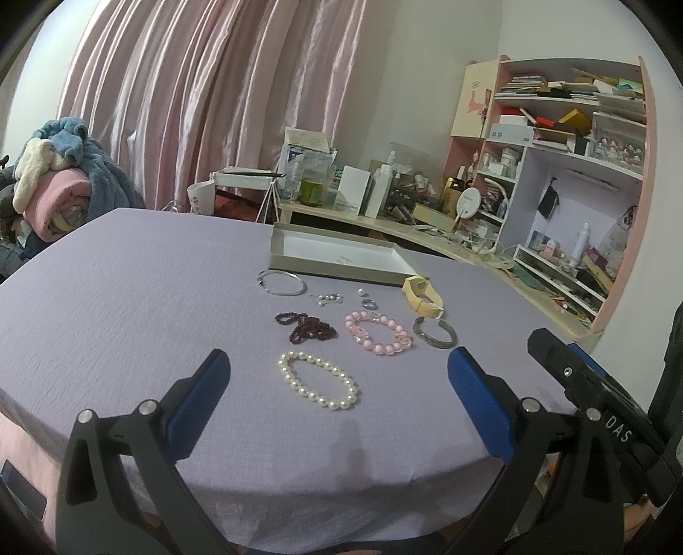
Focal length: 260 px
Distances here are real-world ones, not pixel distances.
The straight-line distance between the spot at pixel column 274, row 302 and the spot at pixel column 192, row 276 is 133 millimetres.
The distance from the spot at pixel column 275, row 428 to the spot at pixel column 156, row 115 is 1365 millimetres.
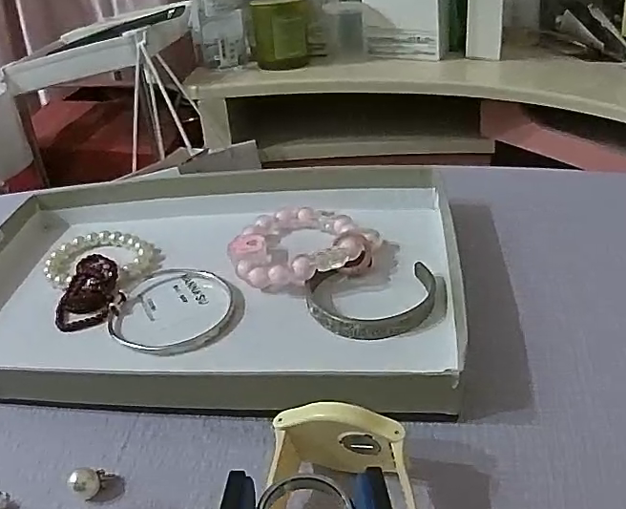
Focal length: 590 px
The straight-line distance between the spot at pixel column 532, row 158 and the spot at pixel column 313, row 359 is 587 millimetres.
The distance from the spot at pixel column 101, row 212 to the spot at pixel column 53, row 469 is 229 millimetres.
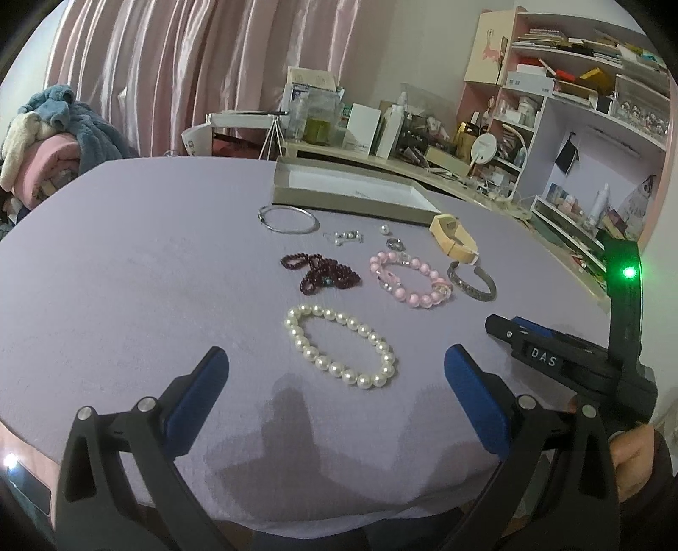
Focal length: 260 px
The straight-line distance between the spot at pixel column 362, row 256 and the spot at pixel column 123, row 193 is 376 millimetres.
The distance from the spot at pixel column 326, row 231 to the spot at pixel column 137, row 330 is 226 millimetres.
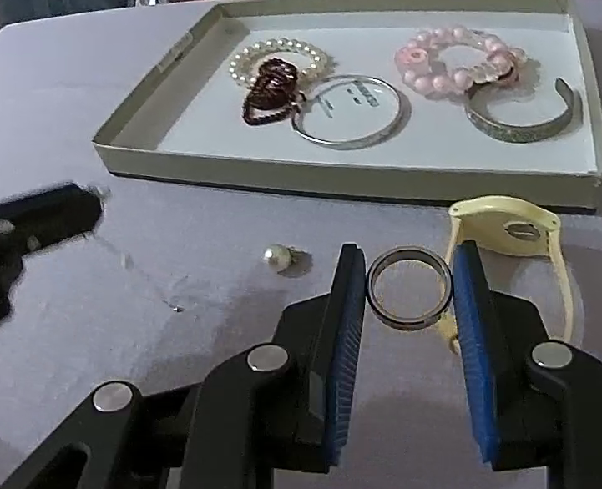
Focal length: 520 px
The straight-line distance between the spot at pixel column 179, row 219 and the spot at pixel column 342, row 158 is 100 millimetres.
The distance from the spot at pixel column 73, row 49 to the spot at pixel column 486, row 160 is 458 millimetres.
